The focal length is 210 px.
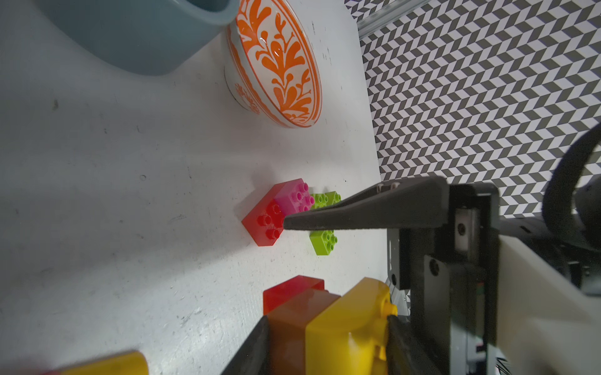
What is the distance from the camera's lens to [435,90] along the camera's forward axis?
0.62m

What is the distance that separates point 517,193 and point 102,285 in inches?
30.78

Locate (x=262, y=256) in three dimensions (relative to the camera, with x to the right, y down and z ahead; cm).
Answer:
(-5.9, 5.4, 21.9)

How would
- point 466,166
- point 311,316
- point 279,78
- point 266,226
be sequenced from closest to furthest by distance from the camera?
point 311,316 < point 266,226 < point 279,78 < point 466,166

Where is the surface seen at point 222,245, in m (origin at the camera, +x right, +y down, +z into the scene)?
(-0.083, 0.035, 0.181)

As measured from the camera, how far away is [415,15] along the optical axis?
0.62 meters

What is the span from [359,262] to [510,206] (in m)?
0.46

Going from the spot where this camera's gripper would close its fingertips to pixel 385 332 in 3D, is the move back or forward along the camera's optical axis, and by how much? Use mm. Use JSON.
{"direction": "back", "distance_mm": 17}

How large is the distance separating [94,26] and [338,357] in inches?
7.07

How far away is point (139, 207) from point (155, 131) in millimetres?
51

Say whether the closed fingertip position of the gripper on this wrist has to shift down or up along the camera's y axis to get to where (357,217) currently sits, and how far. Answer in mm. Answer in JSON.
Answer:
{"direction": "up", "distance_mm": 44}

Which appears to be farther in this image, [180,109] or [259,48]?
[259,48]

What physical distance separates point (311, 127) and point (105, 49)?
256 mm

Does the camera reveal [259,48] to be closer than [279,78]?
Yes

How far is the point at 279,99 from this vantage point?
0.790 feet

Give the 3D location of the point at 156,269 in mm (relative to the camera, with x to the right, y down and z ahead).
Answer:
(-107, 42, 138)

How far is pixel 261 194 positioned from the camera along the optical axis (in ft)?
0.75

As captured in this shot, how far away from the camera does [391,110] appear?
2.266ft

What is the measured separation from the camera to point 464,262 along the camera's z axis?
9.5cm

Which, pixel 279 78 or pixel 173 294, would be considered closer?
pixel 173 294

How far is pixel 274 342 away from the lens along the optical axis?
7.6 cm

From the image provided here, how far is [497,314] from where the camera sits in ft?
0.30

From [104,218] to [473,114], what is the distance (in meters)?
0.76

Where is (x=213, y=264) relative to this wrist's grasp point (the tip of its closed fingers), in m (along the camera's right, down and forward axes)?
(-0.086, -0.002, 0.076)

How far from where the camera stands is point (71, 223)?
0.11 m

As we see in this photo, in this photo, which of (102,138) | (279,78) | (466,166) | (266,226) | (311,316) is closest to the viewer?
(311,316)

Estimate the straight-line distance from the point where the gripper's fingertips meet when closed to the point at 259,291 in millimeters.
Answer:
133
